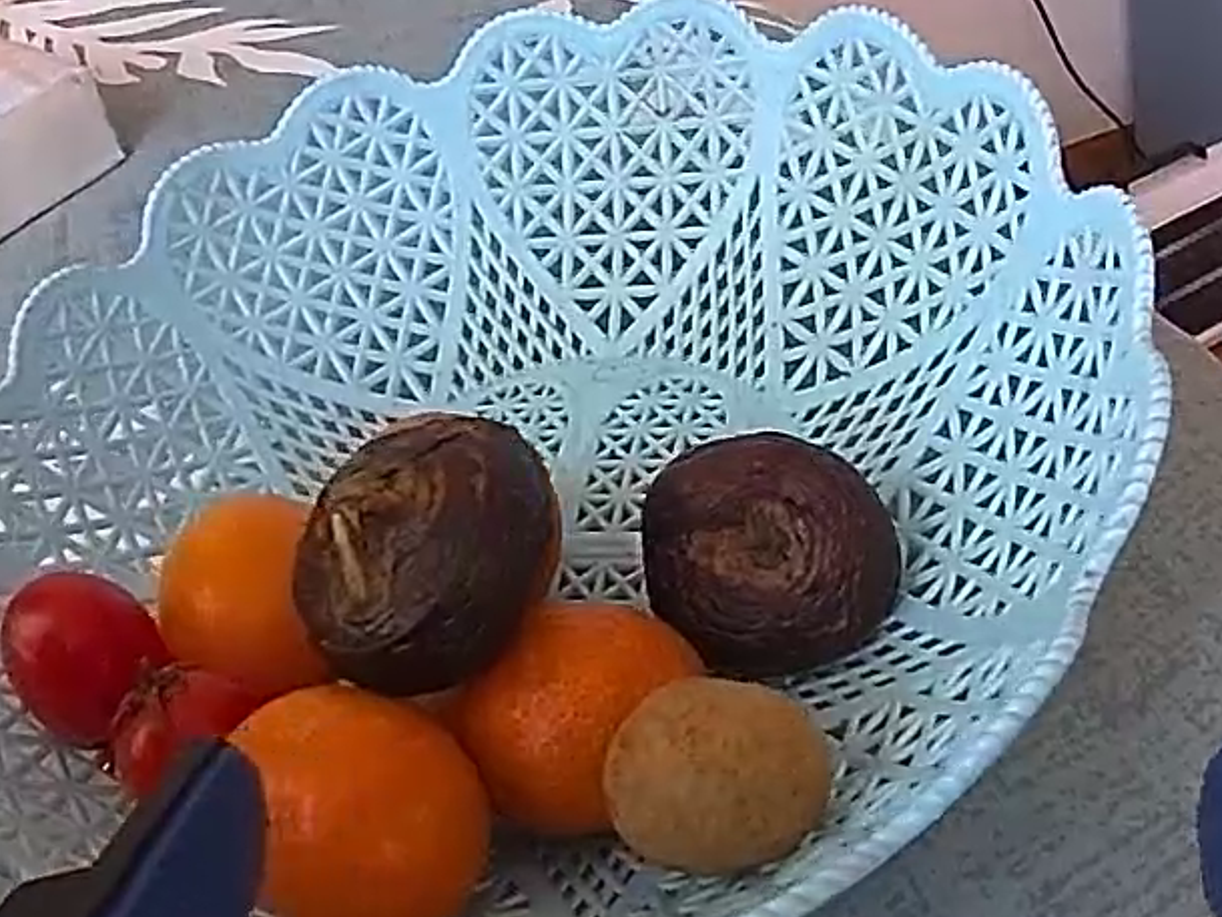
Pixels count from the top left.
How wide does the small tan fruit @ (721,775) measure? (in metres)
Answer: 0.028 m
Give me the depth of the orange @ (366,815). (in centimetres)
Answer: 14.2 cm
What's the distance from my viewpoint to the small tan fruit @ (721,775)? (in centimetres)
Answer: 14.0 cm
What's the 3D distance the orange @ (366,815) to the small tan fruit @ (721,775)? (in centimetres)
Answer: 4.4 cm
